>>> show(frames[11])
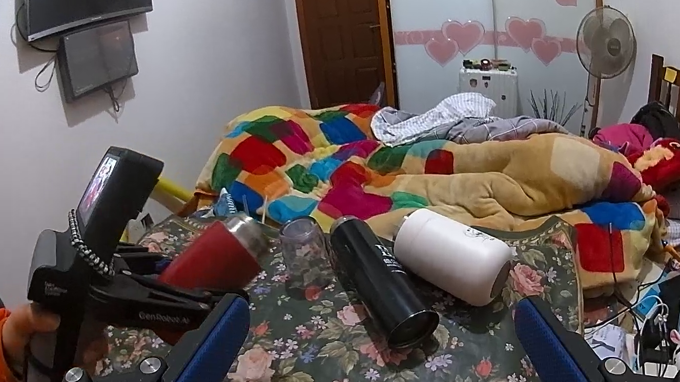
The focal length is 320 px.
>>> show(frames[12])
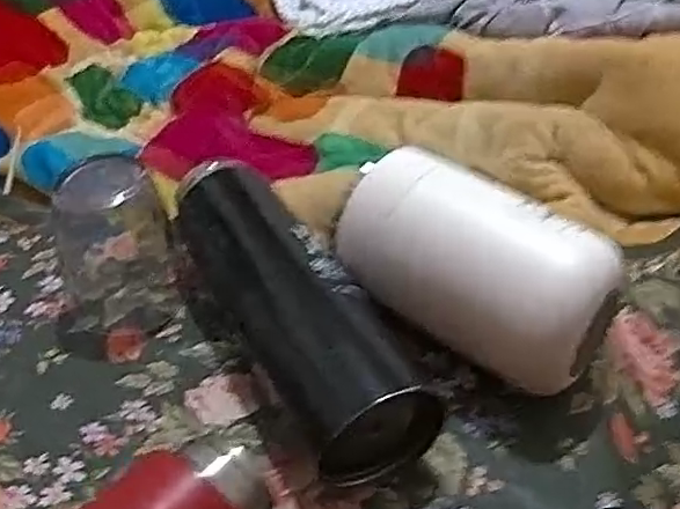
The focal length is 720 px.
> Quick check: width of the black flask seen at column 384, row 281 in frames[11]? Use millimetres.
roughly 62 millimetres
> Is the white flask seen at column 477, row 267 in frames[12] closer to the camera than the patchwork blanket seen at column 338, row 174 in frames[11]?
yes
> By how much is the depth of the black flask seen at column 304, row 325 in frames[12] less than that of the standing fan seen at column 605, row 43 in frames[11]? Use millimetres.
887 millimetres
